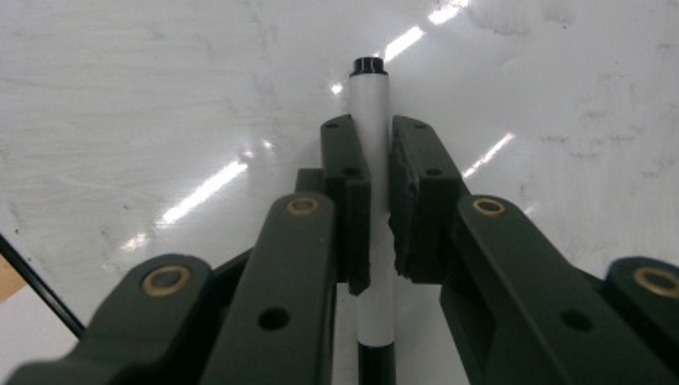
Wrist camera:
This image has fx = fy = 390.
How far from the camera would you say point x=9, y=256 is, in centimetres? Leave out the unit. 10.4
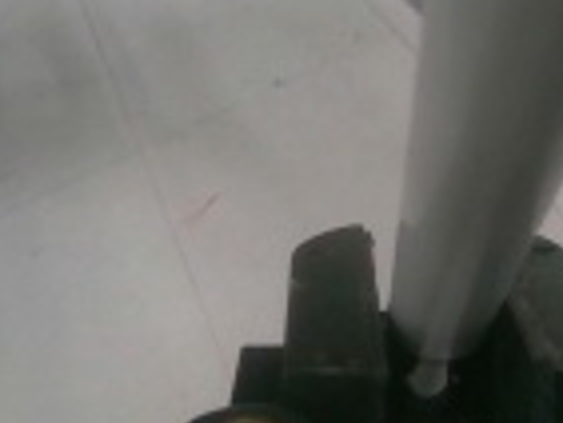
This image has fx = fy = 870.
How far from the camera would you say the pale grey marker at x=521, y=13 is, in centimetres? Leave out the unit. 4.4
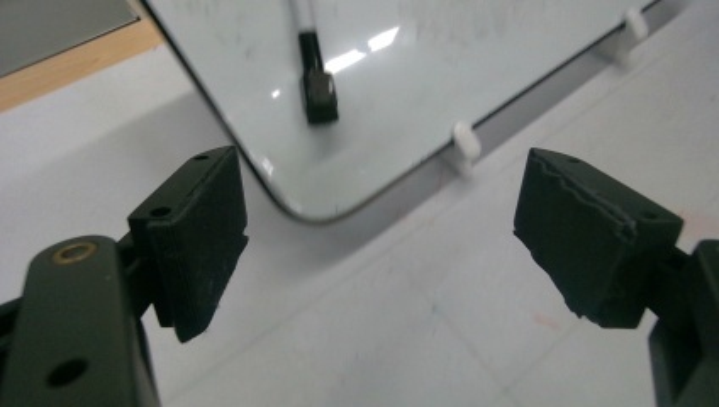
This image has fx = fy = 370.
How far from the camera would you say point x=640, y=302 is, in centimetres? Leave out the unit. 7.6
